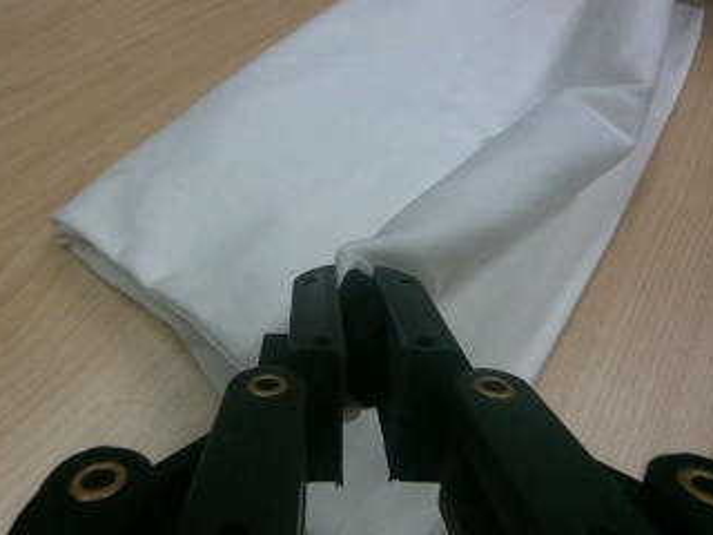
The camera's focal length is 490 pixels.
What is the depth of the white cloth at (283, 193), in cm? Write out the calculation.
Physical span ≈ 23.6 cm
Edges: (74, 200), (633, 183)
Span in pixels = √((633 - 74)² + (200 - 183)²) = 559 px
Distance from the camera = focal length × physical span / span in pixels = 490 × 23.6 / 559 = 20.7 cm
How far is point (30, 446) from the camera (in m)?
0.15
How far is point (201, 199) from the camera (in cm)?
19.3
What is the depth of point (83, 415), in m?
0.15
